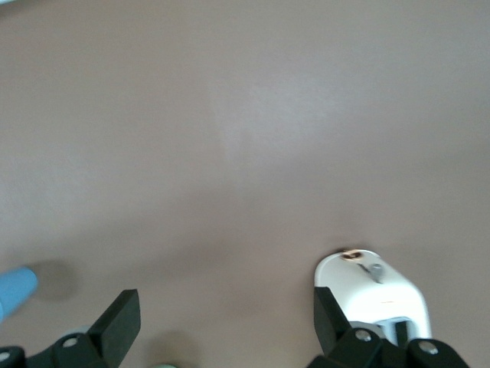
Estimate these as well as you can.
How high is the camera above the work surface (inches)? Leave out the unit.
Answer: 22.4
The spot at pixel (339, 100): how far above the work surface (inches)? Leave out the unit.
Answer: 0.0
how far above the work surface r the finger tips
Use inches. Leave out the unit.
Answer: 16.3
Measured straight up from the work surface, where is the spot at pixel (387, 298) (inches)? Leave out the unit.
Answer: 6.3
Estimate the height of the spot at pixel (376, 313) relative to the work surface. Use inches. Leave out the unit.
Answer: 6.6
